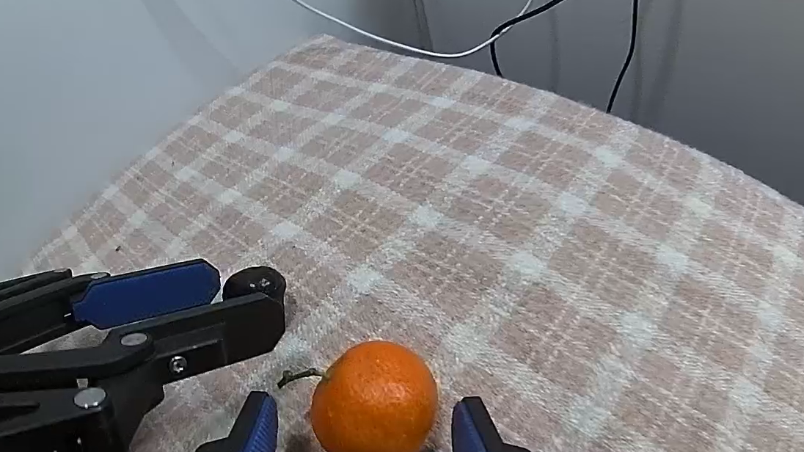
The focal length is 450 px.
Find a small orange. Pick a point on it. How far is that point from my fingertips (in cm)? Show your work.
Where the fingertips would meet: pixel (363, 416), depth ≈ 12.9 cm
Small orange: pixel (374, 406), depth ≈ 11.3 cm
Ahead = object depth − fingertip depth = 11.3 − 12.9 = -1.6 cm
Right of the fingertips ≈ 0.3 cm
Down from the fingertips ≈ -0.7 cm
Total distance = √(ahead² + right² + down²) = √((-1.6)² + 0.3² + (-0.7)²) = 1.8 cm
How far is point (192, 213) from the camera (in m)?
0.229
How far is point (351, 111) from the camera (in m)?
0.248
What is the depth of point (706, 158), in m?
0.171
